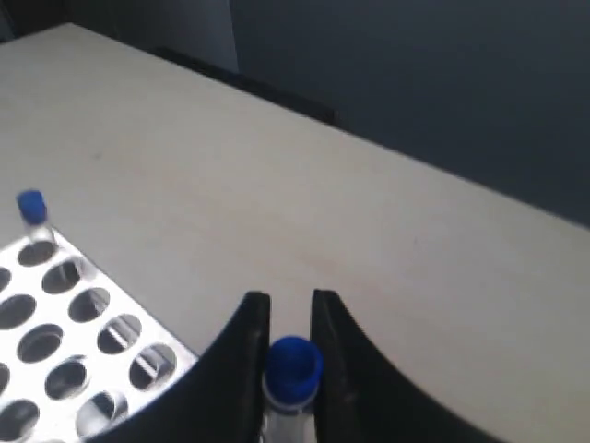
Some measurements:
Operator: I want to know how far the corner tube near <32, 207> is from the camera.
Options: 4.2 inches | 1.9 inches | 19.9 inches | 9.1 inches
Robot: 9.1 inches
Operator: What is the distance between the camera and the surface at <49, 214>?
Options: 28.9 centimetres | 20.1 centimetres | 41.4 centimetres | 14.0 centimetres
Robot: 41.4 centimetres
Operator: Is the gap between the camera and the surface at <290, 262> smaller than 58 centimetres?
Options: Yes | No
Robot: Yes
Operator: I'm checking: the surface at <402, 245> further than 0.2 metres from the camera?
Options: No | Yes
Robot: Yes
